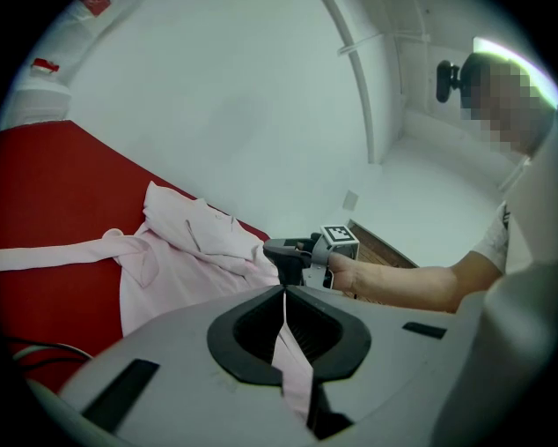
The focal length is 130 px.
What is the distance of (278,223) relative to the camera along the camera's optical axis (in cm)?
98.5

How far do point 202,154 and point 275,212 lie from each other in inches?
22.29

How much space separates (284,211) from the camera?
953mm

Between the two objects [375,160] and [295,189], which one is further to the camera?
[375,160]

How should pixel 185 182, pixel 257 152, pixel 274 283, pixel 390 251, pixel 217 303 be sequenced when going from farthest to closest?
pixel 390 251
pixel 257 152
pixel 185 182
pixel 274 283
pixel 217 303

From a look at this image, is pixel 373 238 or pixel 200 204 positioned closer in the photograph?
pixel 200 204

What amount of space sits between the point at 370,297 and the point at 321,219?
3.956ft

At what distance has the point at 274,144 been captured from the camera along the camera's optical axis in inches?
24.75

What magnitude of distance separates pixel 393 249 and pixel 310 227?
3.056 ft

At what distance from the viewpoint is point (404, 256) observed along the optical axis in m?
1.02

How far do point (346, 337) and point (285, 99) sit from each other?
80.9cm

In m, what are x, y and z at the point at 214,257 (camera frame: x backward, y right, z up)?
(-0.300, -0.156, -0.083)

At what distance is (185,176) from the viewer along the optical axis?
477 mm

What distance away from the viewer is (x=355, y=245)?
9.13 inches

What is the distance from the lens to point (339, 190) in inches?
49.79

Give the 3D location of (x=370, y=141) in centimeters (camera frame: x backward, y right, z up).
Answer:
(-106.2, 93.7, 84.0)

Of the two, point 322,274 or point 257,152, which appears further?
point 257,152

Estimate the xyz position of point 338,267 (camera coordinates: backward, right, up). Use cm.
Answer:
(-21.0, 10.1, -7.6)

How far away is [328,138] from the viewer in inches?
31.80

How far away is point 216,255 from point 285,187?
2.102 ft

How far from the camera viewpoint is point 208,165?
0.51m

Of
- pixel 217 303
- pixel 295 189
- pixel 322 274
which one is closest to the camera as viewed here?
pixel 217 303

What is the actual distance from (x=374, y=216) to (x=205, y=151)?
1.60 m
